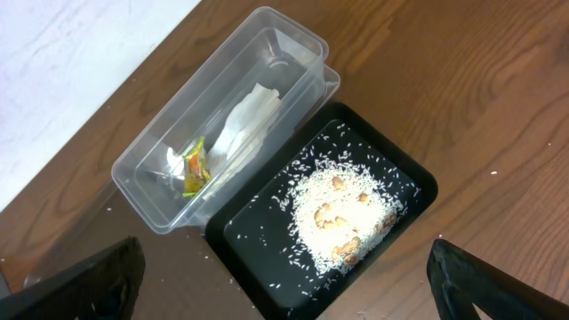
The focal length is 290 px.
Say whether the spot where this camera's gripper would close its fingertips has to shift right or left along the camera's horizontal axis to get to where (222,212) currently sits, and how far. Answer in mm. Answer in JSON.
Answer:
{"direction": "left", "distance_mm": 87}

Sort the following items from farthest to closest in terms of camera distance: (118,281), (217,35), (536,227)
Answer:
1. (217,35)
2. (536,227)
3. (118,281)

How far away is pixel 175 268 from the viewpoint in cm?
43.6

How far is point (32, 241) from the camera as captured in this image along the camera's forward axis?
0.519m

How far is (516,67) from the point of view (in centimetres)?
39.5

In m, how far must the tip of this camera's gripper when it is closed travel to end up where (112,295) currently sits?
0.050

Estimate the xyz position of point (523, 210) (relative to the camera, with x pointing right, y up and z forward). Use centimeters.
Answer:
(29.5, -6.3, 34.9)

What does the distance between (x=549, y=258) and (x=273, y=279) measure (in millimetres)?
332

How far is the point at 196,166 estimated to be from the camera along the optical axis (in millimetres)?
425

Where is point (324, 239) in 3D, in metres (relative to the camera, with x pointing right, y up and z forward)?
(0.058, -0.111, 0.393)

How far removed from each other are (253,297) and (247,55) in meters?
0.350

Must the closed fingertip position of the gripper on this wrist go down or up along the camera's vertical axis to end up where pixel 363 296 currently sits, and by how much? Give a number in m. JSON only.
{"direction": "down", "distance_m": 0.141}

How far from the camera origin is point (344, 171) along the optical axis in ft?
1.351

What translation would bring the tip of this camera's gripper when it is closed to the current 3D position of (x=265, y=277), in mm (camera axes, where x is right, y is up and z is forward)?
(-23, -131, 306)

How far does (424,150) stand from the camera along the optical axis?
396 millimetres

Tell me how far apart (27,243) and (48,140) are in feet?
0.623

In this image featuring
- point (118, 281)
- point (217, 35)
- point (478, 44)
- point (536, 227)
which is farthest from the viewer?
point (217, 35)

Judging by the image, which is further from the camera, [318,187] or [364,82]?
[364,82]

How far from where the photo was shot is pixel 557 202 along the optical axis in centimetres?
34.3

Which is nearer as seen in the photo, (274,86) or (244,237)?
(244,237)

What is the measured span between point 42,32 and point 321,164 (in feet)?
1.507

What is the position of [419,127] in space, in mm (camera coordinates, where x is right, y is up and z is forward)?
(194, 44, 406)

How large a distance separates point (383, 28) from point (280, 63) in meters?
0.175

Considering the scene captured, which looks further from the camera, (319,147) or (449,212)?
(319,147)

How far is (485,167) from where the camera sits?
0.371m

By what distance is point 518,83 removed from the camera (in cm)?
38.9

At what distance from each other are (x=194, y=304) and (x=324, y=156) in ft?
0.942
